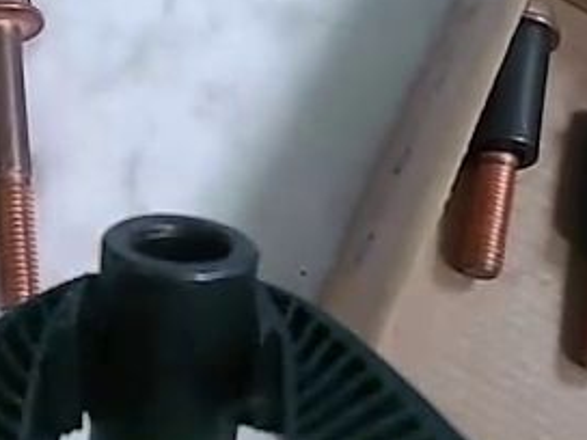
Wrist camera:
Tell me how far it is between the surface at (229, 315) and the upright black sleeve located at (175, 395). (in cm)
1.2 cm

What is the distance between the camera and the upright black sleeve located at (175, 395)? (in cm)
12.0 cm

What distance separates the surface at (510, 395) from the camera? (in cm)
23.7 cm

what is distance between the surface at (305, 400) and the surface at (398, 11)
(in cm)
17.7 cm

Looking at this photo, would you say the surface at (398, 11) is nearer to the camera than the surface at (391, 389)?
nope

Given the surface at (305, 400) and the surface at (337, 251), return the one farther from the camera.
the surface at (337, 251)

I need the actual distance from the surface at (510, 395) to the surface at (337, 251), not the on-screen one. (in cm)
5.2 cm

